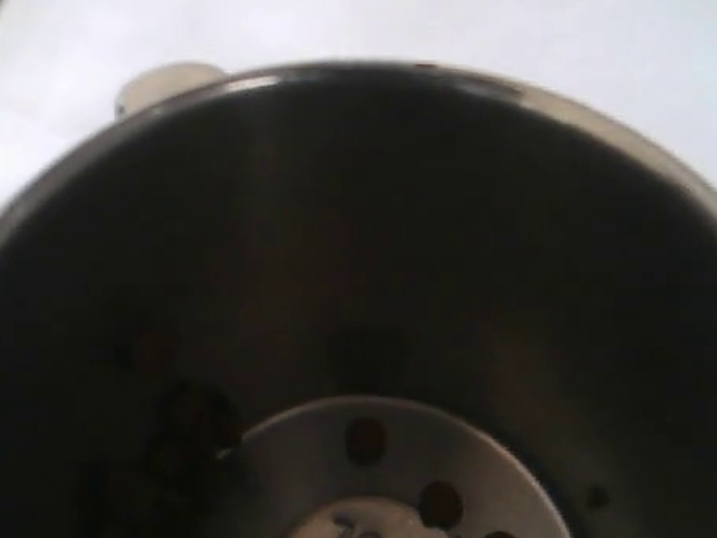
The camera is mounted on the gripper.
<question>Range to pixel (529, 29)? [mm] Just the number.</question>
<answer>428</answer>
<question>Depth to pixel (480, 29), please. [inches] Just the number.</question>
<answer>16.9</answer>
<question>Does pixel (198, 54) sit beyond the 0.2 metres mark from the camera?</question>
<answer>Yep.</answer>
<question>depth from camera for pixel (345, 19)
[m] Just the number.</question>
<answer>0.433</answer>
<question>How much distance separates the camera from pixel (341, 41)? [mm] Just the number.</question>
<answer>434</answer>
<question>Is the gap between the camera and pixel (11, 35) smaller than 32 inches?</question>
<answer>Yep.</answer>
